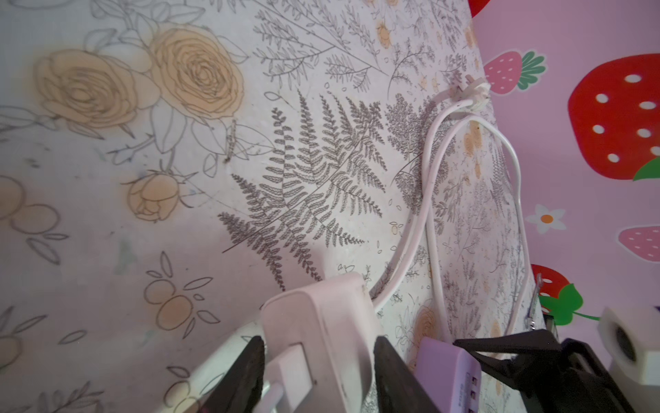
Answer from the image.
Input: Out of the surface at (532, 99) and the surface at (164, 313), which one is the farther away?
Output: the surface at (532, 99)
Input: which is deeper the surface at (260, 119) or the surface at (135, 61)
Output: the surface at (260, 119)
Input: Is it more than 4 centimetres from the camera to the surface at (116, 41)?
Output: yes
